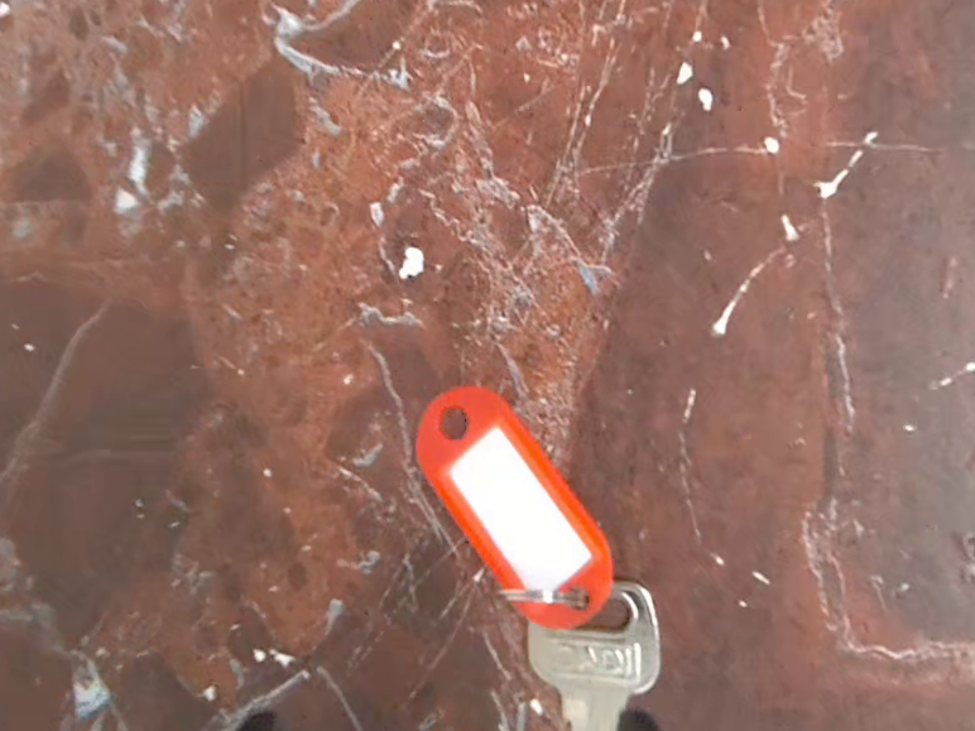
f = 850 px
<question>Toward the red-orange key tag located at (499, 485), how far does the thin silver key located at (600, 664) need to go in each camera direction: left/right, up/down, forward/back?</question>
<answer>Left: 1.9cm; up: 3.1cm; forward: 0.5cm.</answer>
<question>Is the red-orange key tag narrow enough for the jaws at an opening of 1cm?</question>
<answer>No.</answer>
